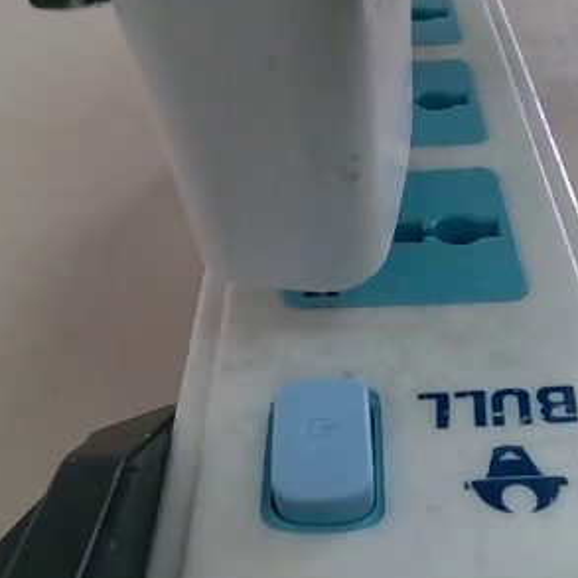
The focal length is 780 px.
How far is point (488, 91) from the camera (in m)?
0.144
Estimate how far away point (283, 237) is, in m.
0.090
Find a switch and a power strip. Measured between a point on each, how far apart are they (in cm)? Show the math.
Switch: at (320, 425), depth ≈ 8.7 cm
Power strip: at (531, 567), depth ≈ 7.5 cm
Difference across the image ≈ 2.4 cm
Depth difference = 8.7 − 7.5 = 1.2 cm
Total distance = √(difference across the image² + depth difference²) = √(2.4² + 1.2²) = 2.7 cm
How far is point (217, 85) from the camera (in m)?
0.071
